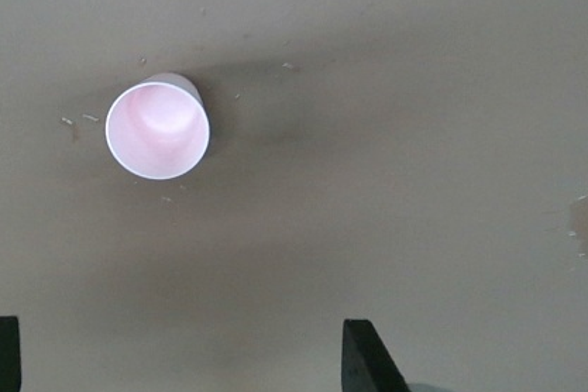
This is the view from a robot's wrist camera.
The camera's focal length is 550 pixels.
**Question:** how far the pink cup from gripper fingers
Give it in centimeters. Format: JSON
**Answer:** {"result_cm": 32.6}

